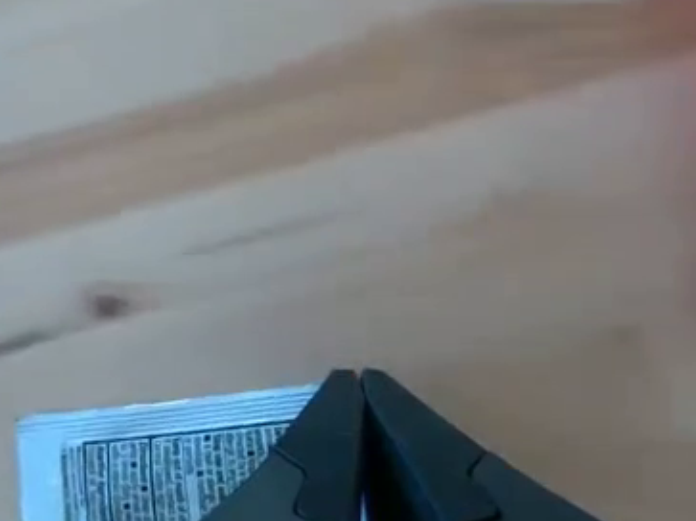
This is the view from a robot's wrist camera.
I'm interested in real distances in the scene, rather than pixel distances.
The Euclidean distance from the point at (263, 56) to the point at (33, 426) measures 7.9 cm.
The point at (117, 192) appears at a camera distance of 11.3 cm.
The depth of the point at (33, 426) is 10.5 cm.
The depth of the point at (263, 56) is 11.7 cm.
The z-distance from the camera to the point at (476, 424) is 10.3 cm.
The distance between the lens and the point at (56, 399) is 10.7 cm.
